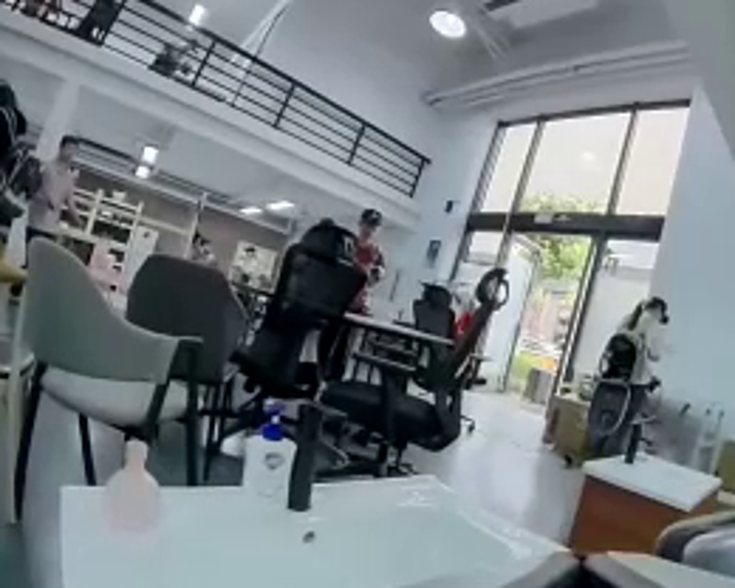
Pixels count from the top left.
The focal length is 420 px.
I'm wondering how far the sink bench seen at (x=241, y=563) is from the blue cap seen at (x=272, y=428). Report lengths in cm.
20.4 cm
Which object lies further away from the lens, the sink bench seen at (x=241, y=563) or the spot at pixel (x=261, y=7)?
the spot at pixel (x=261, y=7)
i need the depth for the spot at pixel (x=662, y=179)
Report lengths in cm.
430.6 cm
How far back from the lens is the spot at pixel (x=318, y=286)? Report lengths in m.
2.156 m
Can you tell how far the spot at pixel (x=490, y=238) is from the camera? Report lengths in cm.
671.1 cm
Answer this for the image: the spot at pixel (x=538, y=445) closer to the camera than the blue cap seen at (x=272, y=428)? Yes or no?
no
